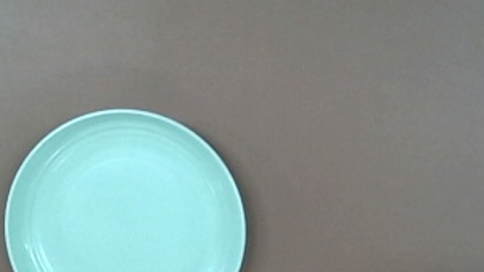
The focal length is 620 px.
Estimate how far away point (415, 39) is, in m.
0.50
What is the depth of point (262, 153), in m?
0.52
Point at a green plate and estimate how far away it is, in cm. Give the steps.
Pixel: (127, 227)
Edge pixels: (5, 229), (246, 229)
Size in pixels = 246 - 5 = 241 px
True size: about 20.0 cm
Distance = focal length * true size / size in pixels = 620 * 20.0 / 241 = 51.5 cm
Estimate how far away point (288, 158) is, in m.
0.52
